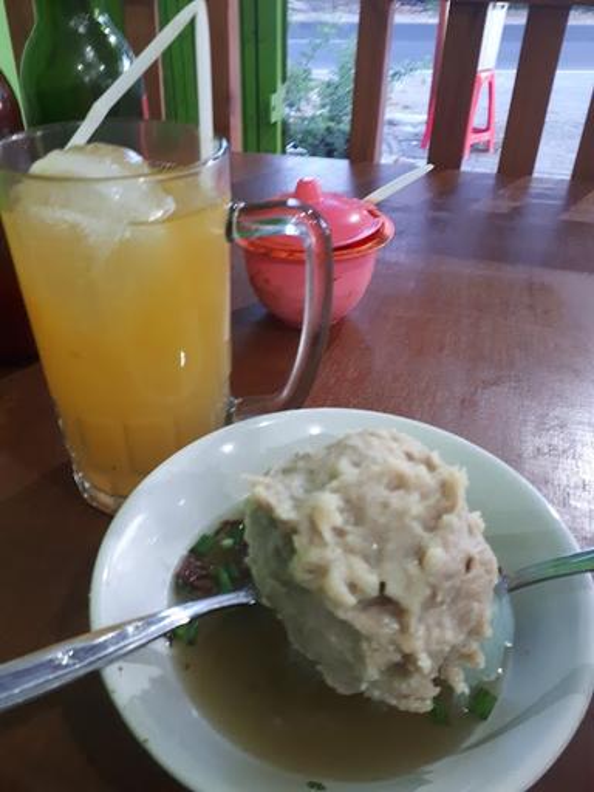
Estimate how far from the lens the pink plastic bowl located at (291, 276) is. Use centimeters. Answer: It's 78.1 centimeters away.
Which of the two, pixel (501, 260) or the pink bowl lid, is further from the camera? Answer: Pixel (501, 260) is further.
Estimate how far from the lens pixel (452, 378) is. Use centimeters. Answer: About 77.1 centimeters.
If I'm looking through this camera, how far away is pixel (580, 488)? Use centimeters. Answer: About 67.6 centimeters.
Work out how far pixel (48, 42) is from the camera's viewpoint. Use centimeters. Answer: It's roughly 75.2 centimeters from the lens.
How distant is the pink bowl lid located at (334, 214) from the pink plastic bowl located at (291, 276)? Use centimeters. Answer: Roughly 5.8 centimeters.
